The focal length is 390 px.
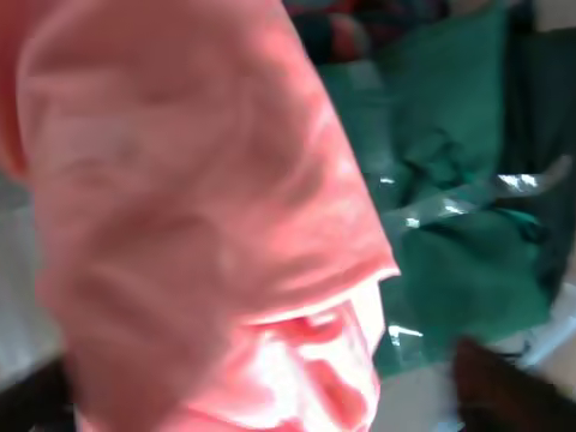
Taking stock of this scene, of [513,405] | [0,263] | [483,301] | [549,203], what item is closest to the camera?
[513,405]

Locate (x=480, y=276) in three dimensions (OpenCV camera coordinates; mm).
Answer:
(89, 28, 185)

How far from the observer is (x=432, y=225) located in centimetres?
18.0

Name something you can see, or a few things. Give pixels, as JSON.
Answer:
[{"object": "pink cloth", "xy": [195, 204]}]

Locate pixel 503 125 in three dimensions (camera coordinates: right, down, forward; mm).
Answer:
(98, -41, 182)

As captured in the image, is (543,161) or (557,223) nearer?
(543,161)

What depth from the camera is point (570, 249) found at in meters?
0.308

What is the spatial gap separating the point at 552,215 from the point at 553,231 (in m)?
0.015

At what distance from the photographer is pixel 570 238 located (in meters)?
0.299

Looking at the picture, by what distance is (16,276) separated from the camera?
218 mm

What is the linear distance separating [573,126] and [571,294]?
0.451 feet

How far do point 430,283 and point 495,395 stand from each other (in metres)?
0.115

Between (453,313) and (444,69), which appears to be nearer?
(444,69)

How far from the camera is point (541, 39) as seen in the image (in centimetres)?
21.2

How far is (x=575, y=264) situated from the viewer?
32.1 centimetres

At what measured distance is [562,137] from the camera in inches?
9.61

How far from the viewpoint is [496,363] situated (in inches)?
2.98

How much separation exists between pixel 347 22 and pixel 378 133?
80 millimetres
